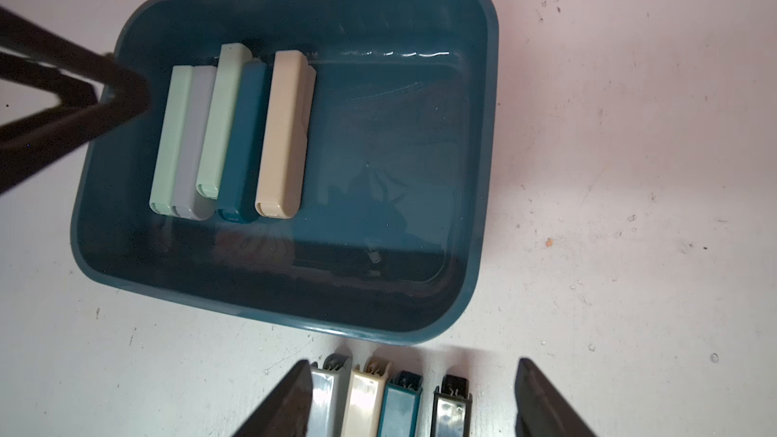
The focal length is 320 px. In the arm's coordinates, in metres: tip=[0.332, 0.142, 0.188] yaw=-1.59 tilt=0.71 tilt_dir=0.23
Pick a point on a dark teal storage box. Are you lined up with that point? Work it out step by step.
Dark teal storage box: at (367, 268)
Spot straight below the gripper: (455, 324)
Offset right in the picture ≈ -0.085 m
Offset up in the picture ≈ 0.030 m
Picture right, in the arm's axes = (cos(yaw), sin(yaw)) = (cos(-1.59), sin(-1.59)) = (-0.019, -1.000)
Picture up, in the arm's axes = (-sin(yaw), cos(yaw)) = (1.000, -0.019)
Move = offset right × picture right + offset up × picture up = -0.085 × (-0.019, -1.000) + 0.030 × (1.000, -0.019) = (0.032, 0.084) m
Target = tip + move = (0.332, 0.142) + (0.032, 0.084) = (0.364, 0.226) m
Length of the move = √(0.032² + 0.084²) = 0.090 m
Lined up (within 0.02 m)? 0.090 ≥ 0.02, so no
